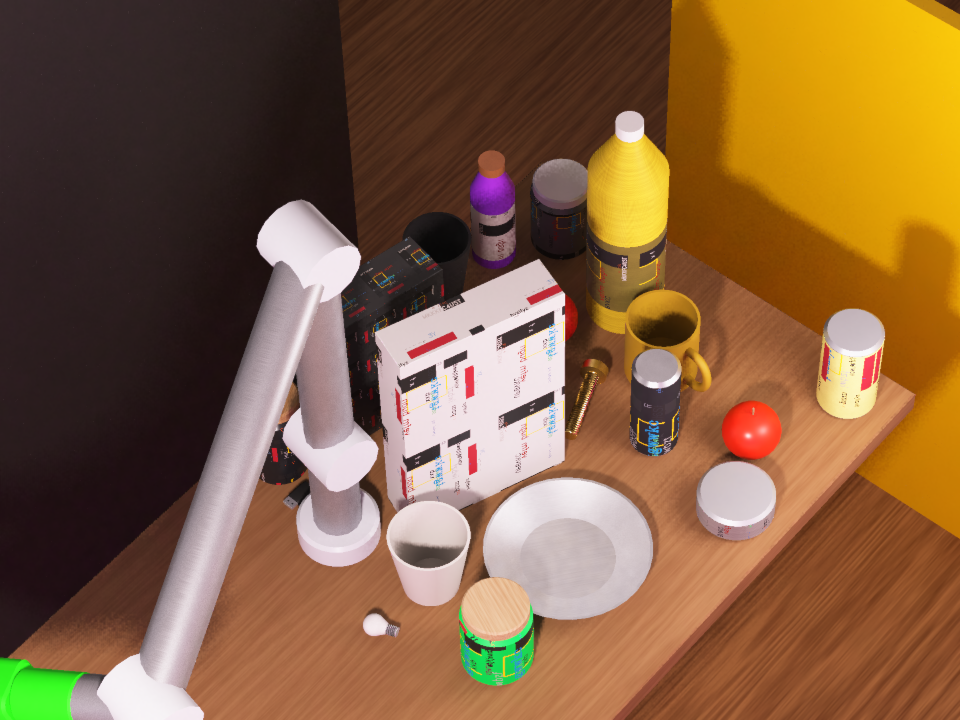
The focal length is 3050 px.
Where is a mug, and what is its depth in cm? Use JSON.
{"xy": [668, 332], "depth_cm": 342.1}
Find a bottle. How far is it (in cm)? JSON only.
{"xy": [492, 213], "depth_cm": 342.1}
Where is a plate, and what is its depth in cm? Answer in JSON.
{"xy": [570, 547], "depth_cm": 326.4}
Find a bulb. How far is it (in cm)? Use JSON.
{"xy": [379, 626], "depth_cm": 319.0}
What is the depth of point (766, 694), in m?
3.883
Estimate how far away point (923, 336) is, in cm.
377.4
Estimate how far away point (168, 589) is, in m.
2.793
